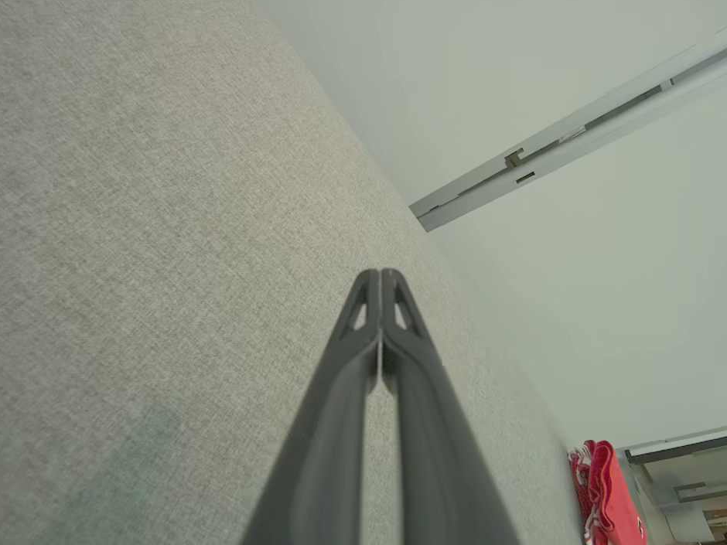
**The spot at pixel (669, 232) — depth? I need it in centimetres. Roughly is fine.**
72

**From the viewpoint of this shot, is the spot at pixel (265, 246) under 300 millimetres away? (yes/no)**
yes

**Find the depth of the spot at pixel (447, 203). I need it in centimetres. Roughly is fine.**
76

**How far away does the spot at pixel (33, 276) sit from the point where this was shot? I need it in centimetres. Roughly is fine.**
13

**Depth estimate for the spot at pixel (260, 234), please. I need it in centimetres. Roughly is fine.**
22

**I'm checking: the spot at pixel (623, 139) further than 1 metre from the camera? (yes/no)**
no

